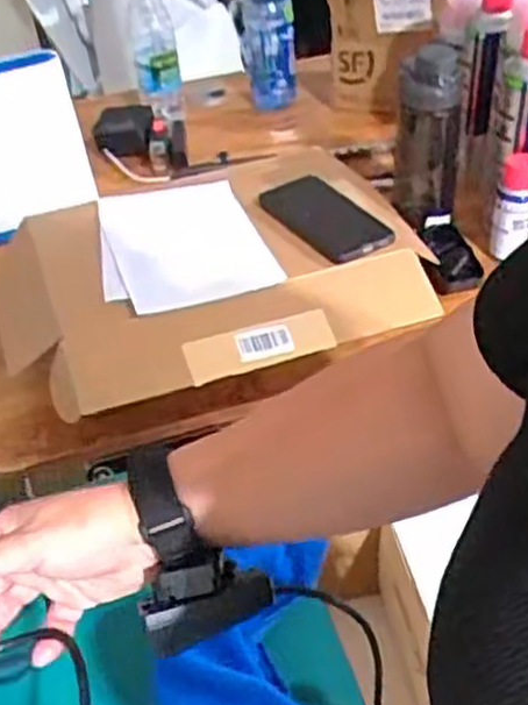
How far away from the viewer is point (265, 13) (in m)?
1.20

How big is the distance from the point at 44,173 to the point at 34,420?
1.211 feet

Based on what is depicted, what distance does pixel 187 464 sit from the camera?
17.51 inches

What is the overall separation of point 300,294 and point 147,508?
43.3cm

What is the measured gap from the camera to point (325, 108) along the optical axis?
1.25 m

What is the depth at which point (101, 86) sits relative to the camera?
204.4 centimetres

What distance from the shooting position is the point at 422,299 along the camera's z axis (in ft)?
2.77

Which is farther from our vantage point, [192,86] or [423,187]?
[192,86]

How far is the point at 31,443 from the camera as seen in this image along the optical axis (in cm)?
82.4

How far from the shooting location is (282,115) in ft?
4.19

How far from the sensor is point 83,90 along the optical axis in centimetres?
203.3

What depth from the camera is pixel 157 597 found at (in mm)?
432

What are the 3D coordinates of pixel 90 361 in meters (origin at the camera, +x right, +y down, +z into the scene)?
(-0.158, 0.009, 0.772)

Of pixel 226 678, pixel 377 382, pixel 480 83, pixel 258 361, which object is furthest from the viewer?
pixel 480 83

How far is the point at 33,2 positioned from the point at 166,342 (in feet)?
4.58

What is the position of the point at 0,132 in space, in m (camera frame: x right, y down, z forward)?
(-0.304, -0.252, 1.017)

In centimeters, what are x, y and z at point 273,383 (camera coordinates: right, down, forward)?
(1.0, 3.1, 82.4)

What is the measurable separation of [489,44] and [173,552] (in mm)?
788

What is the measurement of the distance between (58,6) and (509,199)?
4.258ft

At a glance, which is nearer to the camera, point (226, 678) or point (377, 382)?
point (377, 382)

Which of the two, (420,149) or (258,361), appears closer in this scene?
(258,361)

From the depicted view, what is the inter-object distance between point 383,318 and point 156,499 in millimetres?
436

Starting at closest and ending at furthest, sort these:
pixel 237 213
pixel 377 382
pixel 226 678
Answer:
pixel 377 382 < pixel 226 678 < pixel 237 213
